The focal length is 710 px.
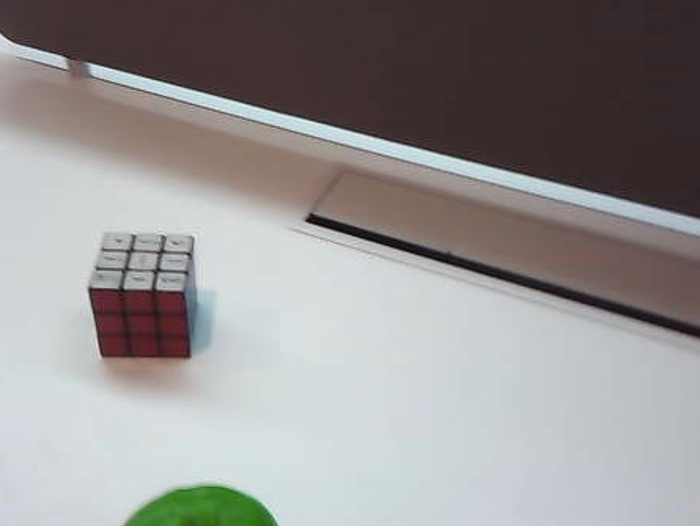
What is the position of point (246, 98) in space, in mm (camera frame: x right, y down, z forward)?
(-100, -158, 695)

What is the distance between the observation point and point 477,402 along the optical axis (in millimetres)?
453

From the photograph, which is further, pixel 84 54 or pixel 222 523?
pixel 84 54

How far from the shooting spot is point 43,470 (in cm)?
38.3

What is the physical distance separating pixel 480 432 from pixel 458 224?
8.70 inches

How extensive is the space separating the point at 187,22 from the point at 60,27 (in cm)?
15.2

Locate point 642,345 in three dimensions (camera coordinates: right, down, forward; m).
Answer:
(0.206, 0.058, 0.510)

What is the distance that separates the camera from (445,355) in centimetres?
48.3

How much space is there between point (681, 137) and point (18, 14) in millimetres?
633

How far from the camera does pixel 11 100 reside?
0.710 meters

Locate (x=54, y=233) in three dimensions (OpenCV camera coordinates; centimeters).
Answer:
(-22.8, -2.2, 54.8)

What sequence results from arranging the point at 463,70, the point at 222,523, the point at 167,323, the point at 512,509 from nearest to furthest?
the point at 222,523, the point at 512,509, the point at 167,323, the point at 463,70

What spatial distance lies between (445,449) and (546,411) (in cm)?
7.5

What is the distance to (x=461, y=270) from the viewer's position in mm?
559

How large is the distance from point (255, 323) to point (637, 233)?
343 mm

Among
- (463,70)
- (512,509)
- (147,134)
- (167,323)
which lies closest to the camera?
(512,509)

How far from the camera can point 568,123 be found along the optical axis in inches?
23.48

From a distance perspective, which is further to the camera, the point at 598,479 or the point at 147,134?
the point at 147,134

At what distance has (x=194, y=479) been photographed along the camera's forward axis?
387 mm

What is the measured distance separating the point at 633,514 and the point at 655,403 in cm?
9.2

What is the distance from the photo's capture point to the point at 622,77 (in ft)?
1.838

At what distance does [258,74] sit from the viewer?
26.49 inches

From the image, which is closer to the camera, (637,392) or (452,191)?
(637,392)
